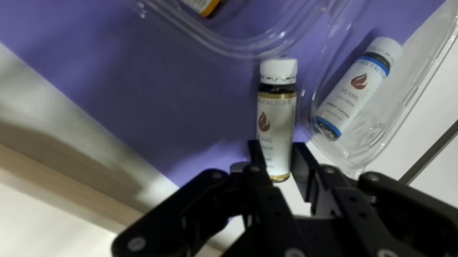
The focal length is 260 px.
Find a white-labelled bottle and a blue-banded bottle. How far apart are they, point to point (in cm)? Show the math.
White-labelled bottle: pixel (277, 110), depth ≈ 15.2 cm
Blue-banded bottle: pixel (357, 87), depth ≈ 17.7 cm
Offset in the image plane ≈ 6.1 cm
Depth offset = 17.7 - 15.2 = 2.5 cm
Distance = √(offset in the image plane² + depth offset²) = √(6.1² + 2.5²) = 6.6 cm
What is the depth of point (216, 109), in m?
0.163
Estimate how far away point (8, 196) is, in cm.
13.0
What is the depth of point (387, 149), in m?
0.247
